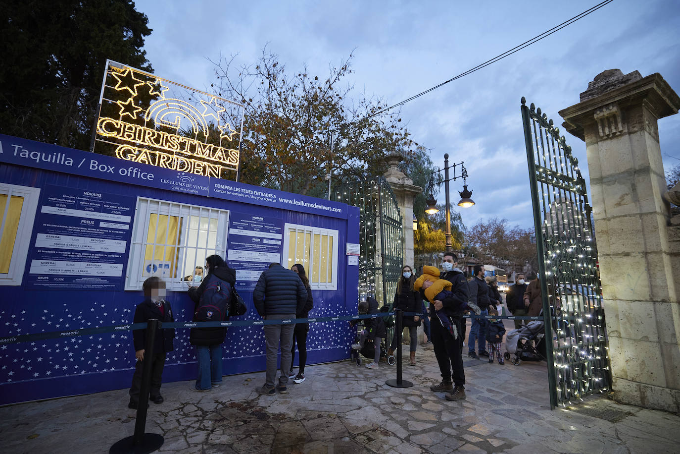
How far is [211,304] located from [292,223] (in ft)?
7.61

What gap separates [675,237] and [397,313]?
3.83 metres

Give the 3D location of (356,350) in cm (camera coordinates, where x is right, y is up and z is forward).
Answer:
(34, -250, 651)

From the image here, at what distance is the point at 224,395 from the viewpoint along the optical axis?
4.43 m

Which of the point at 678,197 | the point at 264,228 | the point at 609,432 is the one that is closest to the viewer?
the point at 609,432

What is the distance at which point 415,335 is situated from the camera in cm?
654

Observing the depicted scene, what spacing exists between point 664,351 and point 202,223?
683cm

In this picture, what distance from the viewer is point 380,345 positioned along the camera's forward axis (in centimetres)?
664

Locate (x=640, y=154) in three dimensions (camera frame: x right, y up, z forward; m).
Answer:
(4.13, 1.00, 4.41)

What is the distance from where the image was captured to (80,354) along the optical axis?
4324 mm

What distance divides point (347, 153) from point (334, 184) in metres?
2.27

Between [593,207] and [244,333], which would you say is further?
[244,333]

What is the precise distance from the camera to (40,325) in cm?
416

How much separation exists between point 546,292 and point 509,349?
336 cm

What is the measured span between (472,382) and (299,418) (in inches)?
121

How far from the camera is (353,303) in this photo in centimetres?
696

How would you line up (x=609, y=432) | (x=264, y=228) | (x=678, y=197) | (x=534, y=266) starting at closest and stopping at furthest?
(x=609, y=432), (x=678, y=197), (x=264, y=228), (x=534, y=266)

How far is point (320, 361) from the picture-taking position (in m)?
6.33

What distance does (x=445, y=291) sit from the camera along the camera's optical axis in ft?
15.4

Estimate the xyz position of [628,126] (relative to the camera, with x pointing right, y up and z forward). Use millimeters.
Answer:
(4106, 1427, 4570)

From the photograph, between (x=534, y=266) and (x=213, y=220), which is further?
(x=534, y=266)

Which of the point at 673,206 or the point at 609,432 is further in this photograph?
the point at 673,206

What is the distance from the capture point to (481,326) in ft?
23.7
